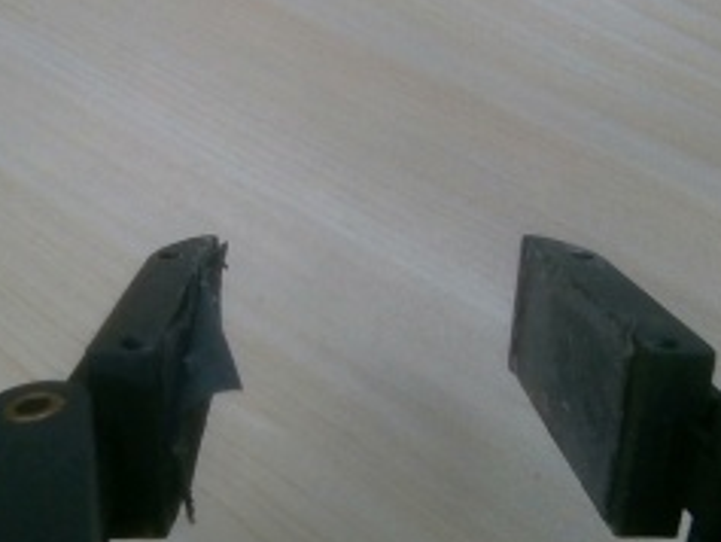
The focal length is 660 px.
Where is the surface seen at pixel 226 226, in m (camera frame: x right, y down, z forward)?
(-0.034, -0.011, 0.166)

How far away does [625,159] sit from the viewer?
0.562 ft

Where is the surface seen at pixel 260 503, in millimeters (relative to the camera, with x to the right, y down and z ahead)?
(-22, 51, 145)

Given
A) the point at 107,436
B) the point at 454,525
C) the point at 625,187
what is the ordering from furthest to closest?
1. the point at 625,187
2. the point at 454,525
3. the point at 107,436

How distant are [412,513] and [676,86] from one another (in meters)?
0.128

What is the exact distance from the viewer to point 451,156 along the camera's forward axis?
172mm

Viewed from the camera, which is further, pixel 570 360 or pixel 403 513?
pixel 403 513

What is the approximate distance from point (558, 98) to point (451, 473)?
0.100 m

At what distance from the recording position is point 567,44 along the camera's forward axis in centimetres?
18.3

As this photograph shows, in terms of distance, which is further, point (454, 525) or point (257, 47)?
point (257, 47)

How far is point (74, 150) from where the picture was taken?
6.82 inches

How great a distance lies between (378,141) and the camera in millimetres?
173

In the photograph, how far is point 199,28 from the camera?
18.6 centimetres

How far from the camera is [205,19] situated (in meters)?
0.187

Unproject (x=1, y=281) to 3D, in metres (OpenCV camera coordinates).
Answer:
(-0.091, 0.003, 0.161)

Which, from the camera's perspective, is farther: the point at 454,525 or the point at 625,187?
the point at 625,187

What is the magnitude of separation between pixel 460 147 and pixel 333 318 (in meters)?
0.056

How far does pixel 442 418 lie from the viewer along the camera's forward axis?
0.151 metres

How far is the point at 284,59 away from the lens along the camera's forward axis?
0.182 meters

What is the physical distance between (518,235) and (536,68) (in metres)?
0.049

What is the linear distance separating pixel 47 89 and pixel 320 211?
0.288 ft

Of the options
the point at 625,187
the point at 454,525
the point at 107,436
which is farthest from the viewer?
the point at 625,187

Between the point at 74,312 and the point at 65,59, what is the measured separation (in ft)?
0.252
